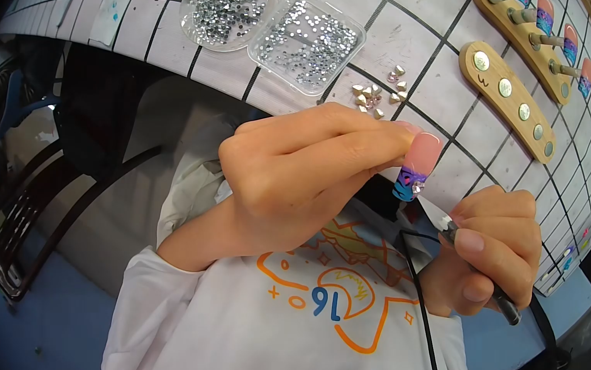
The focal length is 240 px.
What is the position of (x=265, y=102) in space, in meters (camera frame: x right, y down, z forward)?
(-0.017, -0.045, 0.123)

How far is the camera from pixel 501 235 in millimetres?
64

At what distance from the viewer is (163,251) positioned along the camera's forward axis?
24.0cm

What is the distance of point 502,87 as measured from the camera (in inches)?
3.56

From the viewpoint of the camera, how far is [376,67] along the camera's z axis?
4.29 inches

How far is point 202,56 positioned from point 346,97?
85mm

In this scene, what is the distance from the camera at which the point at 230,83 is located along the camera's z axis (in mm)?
120

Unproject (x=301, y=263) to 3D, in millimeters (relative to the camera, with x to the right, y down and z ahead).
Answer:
(5, 76, 222)

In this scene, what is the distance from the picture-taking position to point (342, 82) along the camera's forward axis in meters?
0.115

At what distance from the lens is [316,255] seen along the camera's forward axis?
24.3cm

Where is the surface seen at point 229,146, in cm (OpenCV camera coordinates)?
(-2.6, -1.5, 9.1)

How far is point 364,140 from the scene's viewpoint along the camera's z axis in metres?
0.083

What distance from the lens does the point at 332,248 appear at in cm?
26.0
